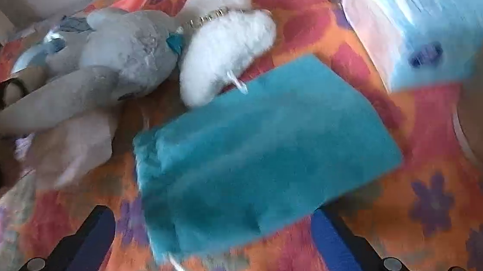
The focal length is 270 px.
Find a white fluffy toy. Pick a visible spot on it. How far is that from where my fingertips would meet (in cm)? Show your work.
Where the fingertips would meet: at (212, 209), depth ≈ 12.9 cm
White fluffy toy: at (225, 33), depth ≈ 14.8 cm
Ahead = object depth - fingertip depth = 14.8 - 12.9 = 1.9 cm
Right of the fingertips ≈ 0.7 cm
Down from the fingertips ≈ -9.7 cm
Distance = sqrt(ahead^2 + right^2 + down^2) = sqrt(1.9^2 + 0.7^2 + (-9.7)^2) = 9.9 cm
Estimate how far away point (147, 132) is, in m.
0.157
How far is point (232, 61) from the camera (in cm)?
15.2
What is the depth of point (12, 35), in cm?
40.7
